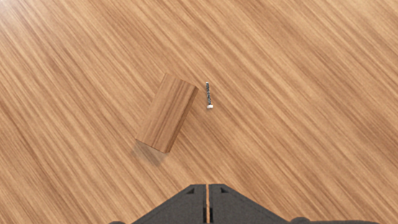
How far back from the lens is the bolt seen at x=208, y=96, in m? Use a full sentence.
The estimated depth of the bolt seen at x=208, y=96 from the camera is 0.289 m.
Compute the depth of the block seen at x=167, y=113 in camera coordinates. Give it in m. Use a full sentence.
In this image, the depth of the block seen at x=167, y=113 is roughly 0.274 m.
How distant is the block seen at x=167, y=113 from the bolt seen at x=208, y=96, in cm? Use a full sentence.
The Euclidean distance from the bolt seen at x=208, y=96 to the block seen at x=167, y=113 measures 4.5 cm.
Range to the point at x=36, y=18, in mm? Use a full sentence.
Looking through the camera, the point at x=36, y=18 is about 327 mm away.
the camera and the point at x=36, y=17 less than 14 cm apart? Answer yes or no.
No.
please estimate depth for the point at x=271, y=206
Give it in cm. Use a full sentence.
The range from the camera to the point at x=271, y=206 is 27.8 cm.
